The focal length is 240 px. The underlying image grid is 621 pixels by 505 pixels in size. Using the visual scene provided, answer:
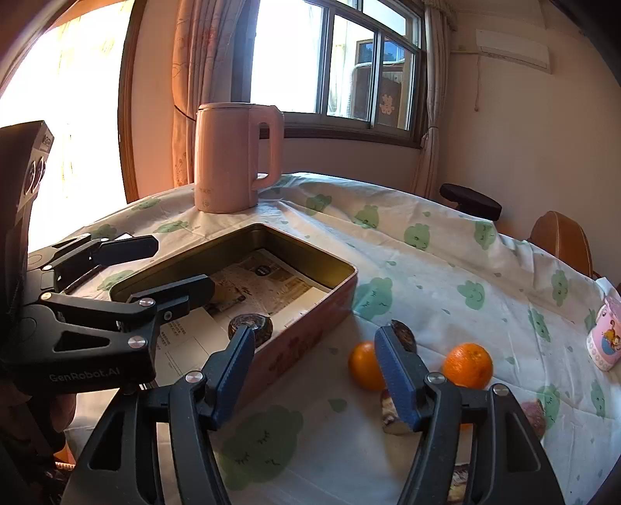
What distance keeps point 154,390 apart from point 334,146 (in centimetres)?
157.5

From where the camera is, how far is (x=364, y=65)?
4.237 ft

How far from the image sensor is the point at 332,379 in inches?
6.67

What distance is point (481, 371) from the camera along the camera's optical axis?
13.7 cm

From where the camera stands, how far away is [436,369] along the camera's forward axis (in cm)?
17.5

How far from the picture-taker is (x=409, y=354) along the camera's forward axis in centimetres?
9.1

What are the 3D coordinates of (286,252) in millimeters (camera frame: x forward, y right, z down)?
(280, -31, -18)

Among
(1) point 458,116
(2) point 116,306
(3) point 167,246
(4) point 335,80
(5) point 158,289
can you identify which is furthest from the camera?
(1) point 458,116

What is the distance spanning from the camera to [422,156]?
1941 mm

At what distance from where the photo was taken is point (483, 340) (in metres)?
0.20

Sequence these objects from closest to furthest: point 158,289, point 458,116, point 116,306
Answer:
point 116,306
point 158,289
point 458,116

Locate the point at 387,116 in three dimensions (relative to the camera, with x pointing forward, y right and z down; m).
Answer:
(1.698, 0.649, -1.310)

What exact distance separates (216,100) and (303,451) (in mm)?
1185

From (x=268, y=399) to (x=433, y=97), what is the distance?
243.3 cm

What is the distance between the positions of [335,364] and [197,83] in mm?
1073

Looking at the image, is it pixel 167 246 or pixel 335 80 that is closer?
pixel 167 246

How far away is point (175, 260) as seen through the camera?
0.705 ft

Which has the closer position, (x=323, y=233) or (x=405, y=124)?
(x=323, y=233)

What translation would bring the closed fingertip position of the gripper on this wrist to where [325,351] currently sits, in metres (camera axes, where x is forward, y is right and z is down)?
(0.063, 0.009, 0.034)

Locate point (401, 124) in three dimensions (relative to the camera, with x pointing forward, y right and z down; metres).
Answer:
(1.843, 0.836, -1.349)

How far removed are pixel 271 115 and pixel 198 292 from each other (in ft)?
1.19

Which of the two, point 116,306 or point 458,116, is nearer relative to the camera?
point 116,306

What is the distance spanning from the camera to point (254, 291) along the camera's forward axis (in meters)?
0.25

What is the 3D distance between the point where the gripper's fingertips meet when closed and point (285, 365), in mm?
56

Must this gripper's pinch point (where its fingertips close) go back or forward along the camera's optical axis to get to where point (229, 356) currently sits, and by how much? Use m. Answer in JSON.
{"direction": "back", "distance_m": 0.041}

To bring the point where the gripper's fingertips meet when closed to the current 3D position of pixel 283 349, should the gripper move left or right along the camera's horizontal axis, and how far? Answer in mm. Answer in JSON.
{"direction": "left", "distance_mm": 21}

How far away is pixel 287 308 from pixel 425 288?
0.564 ft
